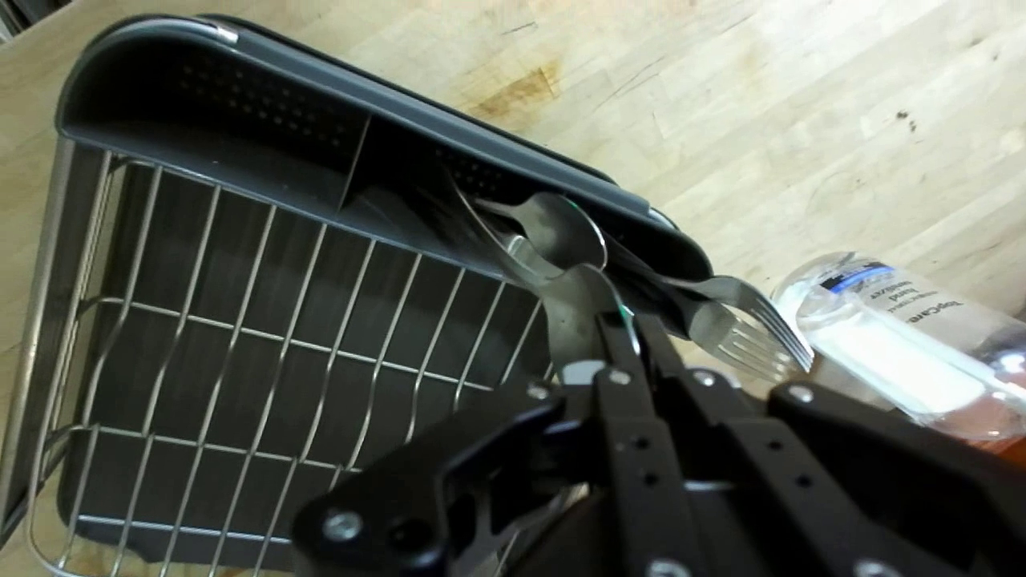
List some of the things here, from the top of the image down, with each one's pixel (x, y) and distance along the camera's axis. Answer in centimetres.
1. dish drying rack: [244, 300]; 36.4 cm
2. metal fork: [712, 327]; 32.2 cm
3. clear plastic bottle: [955, 365]; 40.8 cm

